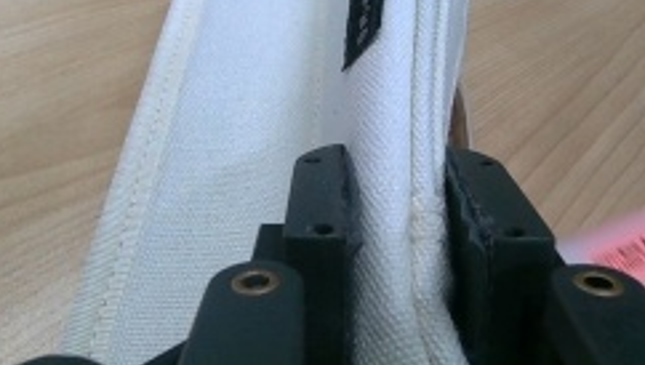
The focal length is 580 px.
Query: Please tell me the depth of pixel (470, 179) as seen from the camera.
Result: Roughly 9.8 centimetres.
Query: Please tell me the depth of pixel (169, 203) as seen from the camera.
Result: Roughly 17.6 centimetres.
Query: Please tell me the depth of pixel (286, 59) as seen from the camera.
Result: Roughly 21.1 centimetres.
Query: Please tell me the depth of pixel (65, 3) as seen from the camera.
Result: Roughly 21.6 centimetres.
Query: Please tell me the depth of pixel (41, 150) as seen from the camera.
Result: Roughly 18.2 centimetres.
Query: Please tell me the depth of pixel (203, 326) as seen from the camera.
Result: Roughly 6.9 centimetres.
